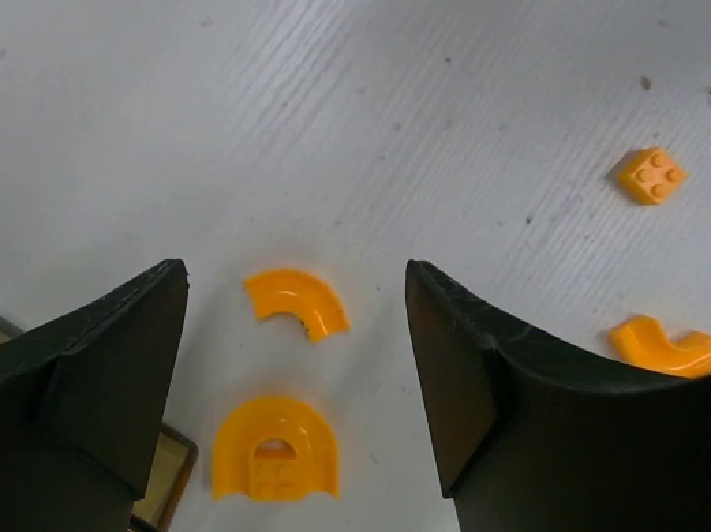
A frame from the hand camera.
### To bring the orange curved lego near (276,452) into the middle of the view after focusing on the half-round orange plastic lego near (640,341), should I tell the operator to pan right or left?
Left

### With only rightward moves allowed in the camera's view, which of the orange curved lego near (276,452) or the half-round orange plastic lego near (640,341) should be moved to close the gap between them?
The orange curved lego

